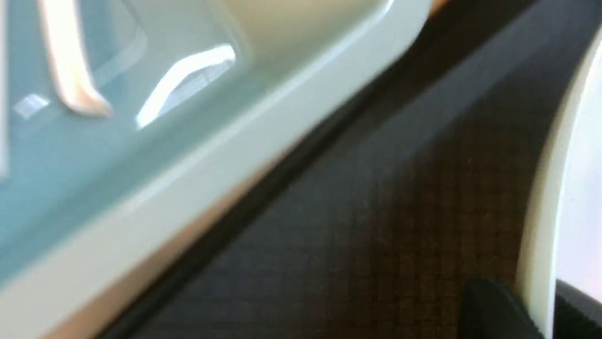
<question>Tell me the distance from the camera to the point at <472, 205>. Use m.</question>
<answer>0.247 m.</answer>
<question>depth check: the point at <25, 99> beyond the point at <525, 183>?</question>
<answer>No.</answer>
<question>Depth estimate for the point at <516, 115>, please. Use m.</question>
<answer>0.260 m or so.</answer>
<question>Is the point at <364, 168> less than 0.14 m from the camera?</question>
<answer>No.</answer>
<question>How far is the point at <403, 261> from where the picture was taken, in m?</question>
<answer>Estimated at 0.234 m.</answer>
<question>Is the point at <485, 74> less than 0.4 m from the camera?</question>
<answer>Yes.</answer>
